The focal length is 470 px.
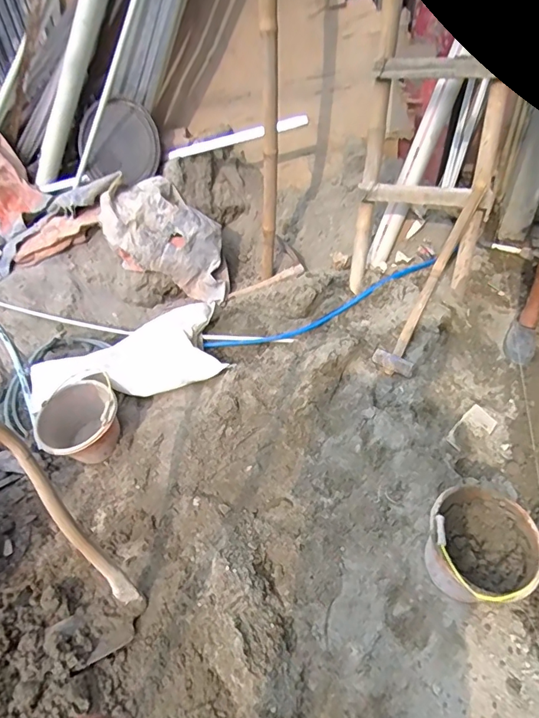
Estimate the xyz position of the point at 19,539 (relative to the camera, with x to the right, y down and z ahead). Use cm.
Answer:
(-86.1, 62.1, 162.2)

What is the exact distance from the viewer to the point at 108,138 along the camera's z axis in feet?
7.090

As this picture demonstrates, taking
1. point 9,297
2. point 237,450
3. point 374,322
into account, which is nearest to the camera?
point 237,450

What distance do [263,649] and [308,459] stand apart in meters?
0.606

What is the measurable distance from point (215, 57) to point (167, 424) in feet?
5.490

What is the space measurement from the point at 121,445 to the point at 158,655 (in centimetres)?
70.8

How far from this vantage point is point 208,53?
7.005 ft

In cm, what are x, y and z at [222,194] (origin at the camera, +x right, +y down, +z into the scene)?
(-24.1, -83.5, 239.9)

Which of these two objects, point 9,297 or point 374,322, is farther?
point 9,297

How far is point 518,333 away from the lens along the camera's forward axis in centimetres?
193.8

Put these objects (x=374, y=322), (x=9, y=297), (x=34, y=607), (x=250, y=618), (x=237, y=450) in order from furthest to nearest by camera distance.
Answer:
1. (x=9, y=297)
2. (x=374, y=322)
3. (x=237, y=450)
4. (x=34, y=607)
5. (x=250, y=618)

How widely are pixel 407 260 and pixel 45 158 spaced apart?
1.902m

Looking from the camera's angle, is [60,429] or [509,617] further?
[60,429]

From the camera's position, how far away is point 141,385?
183.8 cm

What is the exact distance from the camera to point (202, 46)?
6.840 ft

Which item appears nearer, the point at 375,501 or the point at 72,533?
the point at 72,533

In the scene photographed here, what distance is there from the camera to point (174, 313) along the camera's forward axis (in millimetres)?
2036

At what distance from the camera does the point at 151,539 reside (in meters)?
1.554

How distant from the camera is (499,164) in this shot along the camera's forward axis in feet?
7.545

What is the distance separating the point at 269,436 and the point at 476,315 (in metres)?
1.077

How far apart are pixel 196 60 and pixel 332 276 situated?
117.5 centimetres

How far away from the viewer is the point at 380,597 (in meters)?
1.268

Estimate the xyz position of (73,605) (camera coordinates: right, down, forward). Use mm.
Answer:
(-593, 747, 1427)
